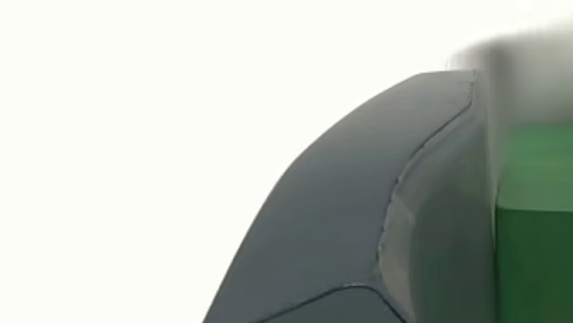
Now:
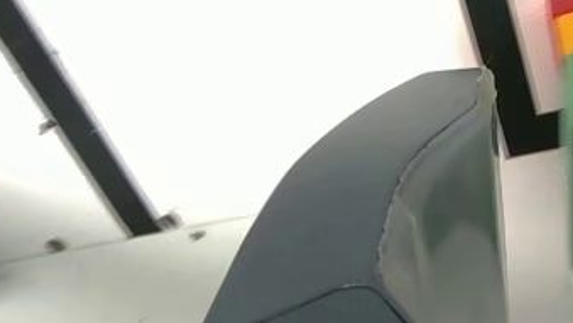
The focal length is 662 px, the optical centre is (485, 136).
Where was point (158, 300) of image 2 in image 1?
out of view
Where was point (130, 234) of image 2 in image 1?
out of view
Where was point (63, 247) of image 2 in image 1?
out of view
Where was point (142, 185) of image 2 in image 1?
out of view
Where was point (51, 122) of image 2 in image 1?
out of view
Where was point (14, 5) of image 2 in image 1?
out of view
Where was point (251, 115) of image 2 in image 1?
out of view
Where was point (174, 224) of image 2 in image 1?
out of view
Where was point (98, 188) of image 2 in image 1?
out of view
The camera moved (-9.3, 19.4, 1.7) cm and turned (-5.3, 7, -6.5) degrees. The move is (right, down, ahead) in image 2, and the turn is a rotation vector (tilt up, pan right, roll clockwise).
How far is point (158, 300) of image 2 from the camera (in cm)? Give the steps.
In image 1: out of view, so can't triangulate
Estimated depth: about 33.8 cm
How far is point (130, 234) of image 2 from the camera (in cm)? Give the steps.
In image 1: out of view, so can't triangulate
Estimated depth: about 31.7 cm
